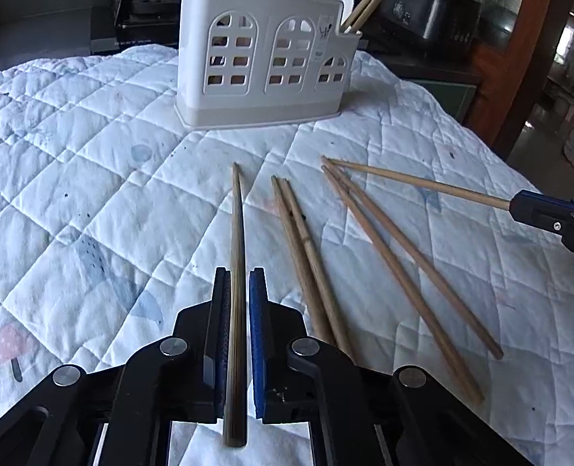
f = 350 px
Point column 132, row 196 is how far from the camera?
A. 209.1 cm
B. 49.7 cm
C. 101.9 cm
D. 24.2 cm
D
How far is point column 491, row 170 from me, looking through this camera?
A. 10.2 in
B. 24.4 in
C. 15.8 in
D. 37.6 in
C
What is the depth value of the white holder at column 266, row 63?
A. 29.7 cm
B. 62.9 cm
A
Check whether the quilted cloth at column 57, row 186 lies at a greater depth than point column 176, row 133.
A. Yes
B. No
B
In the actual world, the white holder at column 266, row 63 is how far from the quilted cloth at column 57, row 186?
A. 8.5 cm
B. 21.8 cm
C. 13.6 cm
B
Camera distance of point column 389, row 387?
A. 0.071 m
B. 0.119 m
A
